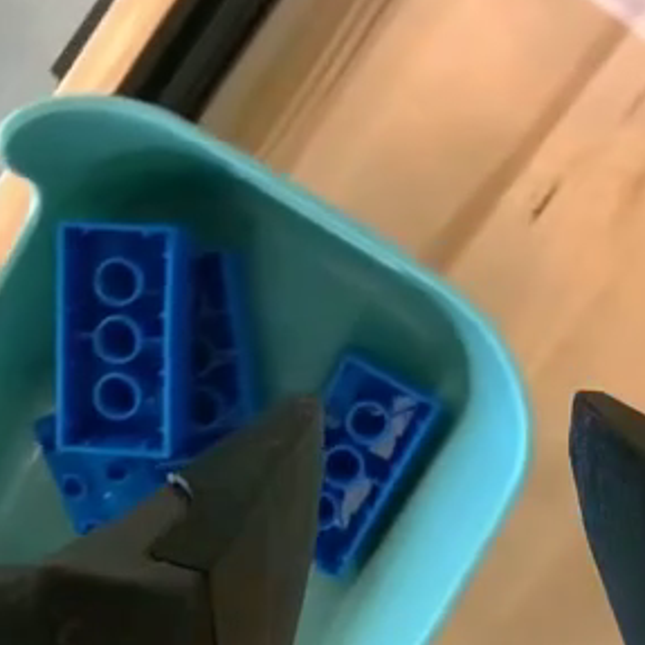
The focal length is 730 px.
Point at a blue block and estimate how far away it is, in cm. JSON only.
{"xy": [122, 347], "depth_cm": 20.5}
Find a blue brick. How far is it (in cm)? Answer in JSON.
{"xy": [106, 484], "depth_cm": 22.9}
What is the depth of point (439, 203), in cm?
23.7
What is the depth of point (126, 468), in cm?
22.7
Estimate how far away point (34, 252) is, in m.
0.202
